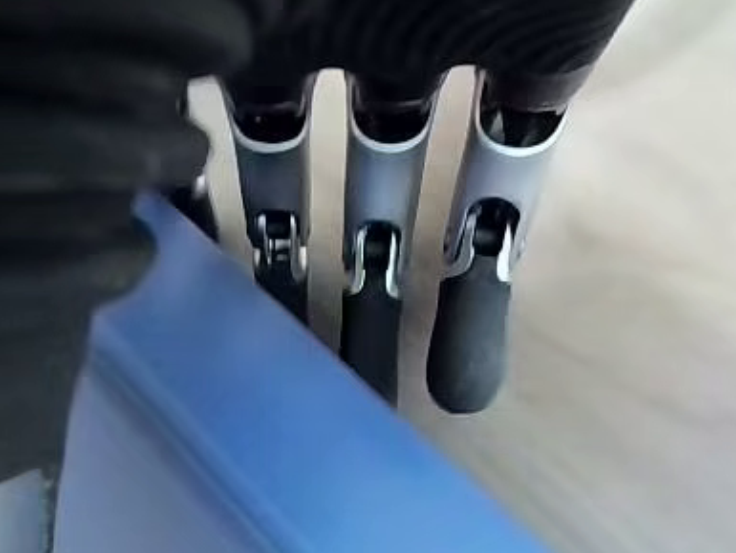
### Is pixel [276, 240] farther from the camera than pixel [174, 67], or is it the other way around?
pixel [276, 240]

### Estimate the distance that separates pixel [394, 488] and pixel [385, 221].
6.9 cm

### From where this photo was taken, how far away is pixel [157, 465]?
9.0 cm

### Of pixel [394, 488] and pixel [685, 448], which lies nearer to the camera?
pixel [394, 488]

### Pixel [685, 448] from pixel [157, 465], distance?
13.5 cm

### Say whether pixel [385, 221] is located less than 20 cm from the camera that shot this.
yes

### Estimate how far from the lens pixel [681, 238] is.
16.1 cm

